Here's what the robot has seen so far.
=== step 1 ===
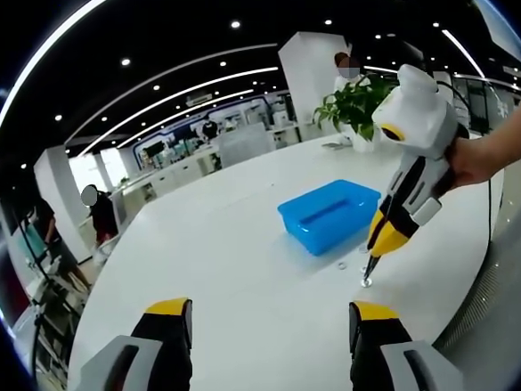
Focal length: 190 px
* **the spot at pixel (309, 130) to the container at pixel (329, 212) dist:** 313.7 centimetres
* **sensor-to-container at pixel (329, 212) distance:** 37.5 centimetres
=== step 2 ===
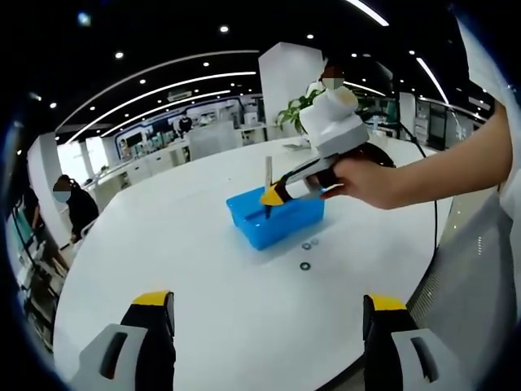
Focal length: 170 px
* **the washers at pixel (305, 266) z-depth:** 24.7 centimetres
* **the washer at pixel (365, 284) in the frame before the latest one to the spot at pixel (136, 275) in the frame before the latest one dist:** 50.8 centimetres
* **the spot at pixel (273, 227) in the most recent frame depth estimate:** 27.2 centimetres
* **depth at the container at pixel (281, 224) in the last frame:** 28.0 centimetres
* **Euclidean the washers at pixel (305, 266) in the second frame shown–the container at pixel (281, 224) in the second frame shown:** 7.8 centimetres
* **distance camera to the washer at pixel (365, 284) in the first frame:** 20.2 centimetres
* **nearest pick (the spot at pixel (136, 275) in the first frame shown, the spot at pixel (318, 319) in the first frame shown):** The spot at pixel (318, 319) in the first frame shown
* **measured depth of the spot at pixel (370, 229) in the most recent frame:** 29.2 centimetres
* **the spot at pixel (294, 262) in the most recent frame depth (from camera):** 25.7 centimetres
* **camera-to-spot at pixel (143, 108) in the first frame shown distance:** 374.3 centimetres
